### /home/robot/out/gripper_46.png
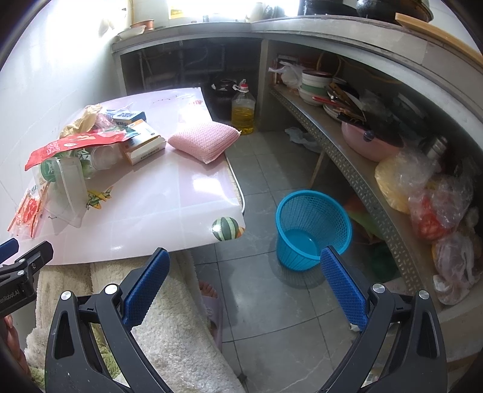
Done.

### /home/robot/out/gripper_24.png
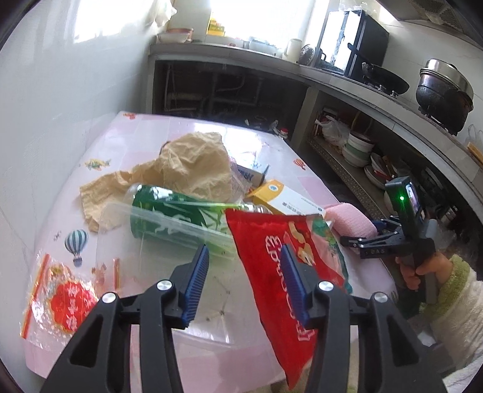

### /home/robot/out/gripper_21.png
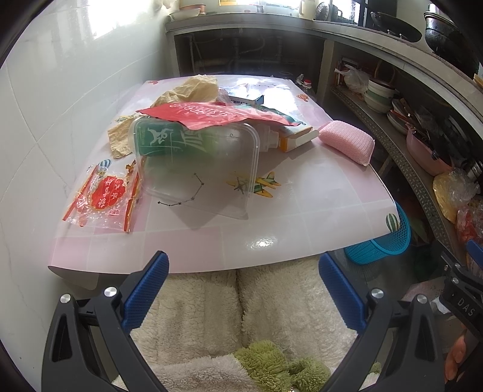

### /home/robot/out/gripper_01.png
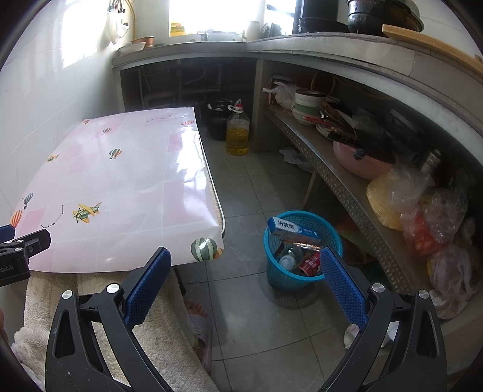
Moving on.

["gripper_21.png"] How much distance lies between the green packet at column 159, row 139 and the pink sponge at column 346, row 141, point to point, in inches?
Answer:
The distance is about 12.0 inches.
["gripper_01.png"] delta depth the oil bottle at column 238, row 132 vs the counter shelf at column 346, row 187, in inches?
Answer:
Close to 27.2 inches.
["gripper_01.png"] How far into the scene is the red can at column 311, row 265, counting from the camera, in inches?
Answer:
Approximately 20.1 inches.
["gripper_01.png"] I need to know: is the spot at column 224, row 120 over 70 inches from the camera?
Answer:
No
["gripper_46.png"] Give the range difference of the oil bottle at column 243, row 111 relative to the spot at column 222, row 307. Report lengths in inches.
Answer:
It's 22.4 inches farther away.
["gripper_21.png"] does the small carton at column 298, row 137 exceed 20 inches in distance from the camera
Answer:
No
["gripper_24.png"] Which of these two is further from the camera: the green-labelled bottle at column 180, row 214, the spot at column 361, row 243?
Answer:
The spot at column 361, row 243.
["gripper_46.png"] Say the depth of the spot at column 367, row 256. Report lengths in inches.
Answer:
That's 26.1 inches.
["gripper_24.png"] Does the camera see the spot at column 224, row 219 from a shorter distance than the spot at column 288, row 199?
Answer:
Yes
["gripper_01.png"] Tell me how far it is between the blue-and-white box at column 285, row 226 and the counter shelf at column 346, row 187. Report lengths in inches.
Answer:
It comes to 8.8 inches.
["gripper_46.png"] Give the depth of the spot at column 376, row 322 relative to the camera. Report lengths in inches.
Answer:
Its depth is about 1.7 inches.
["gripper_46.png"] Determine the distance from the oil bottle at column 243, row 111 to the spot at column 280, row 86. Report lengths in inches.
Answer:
Best guess: 11.6 inches.
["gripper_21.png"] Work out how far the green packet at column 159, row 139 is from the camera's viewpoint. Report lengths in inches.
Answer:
9.7 inches from the camera.
